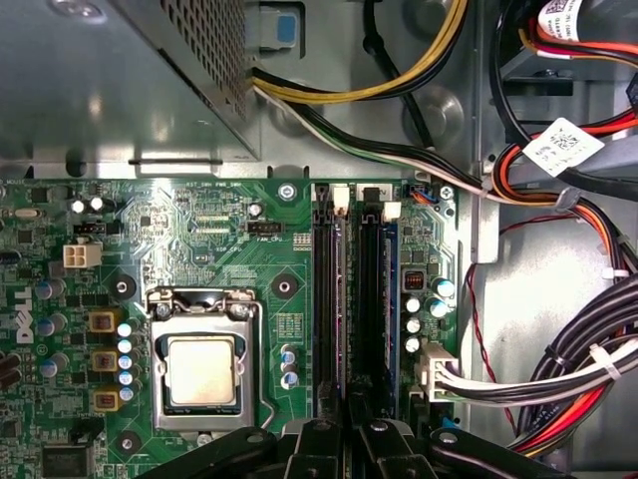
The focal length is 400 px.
the green motherboard seen at (200, 230) camera distance: 18.1 centimetres
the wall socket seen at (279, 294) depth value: not in frame
the spot at (139, 42) z distance from camera: 6.1 centimetres
estimated depth of the spot at (162, 372): 17.9 centimetres
